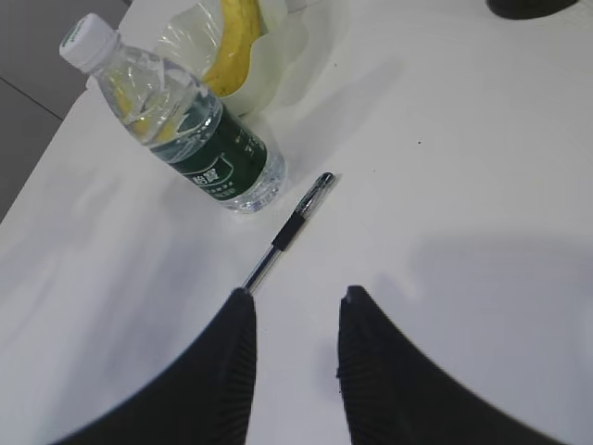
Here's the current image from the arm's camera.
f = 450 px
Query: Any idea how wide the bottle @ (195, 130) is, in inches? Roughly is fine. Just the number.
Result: 2
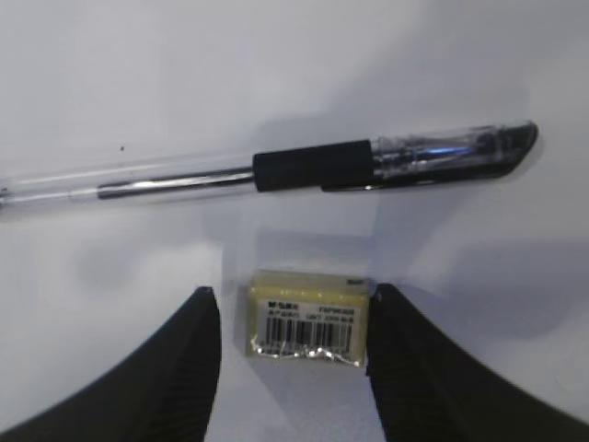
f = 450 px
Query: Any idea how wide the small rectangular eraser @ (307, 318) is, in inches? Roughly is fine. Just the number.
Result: 1
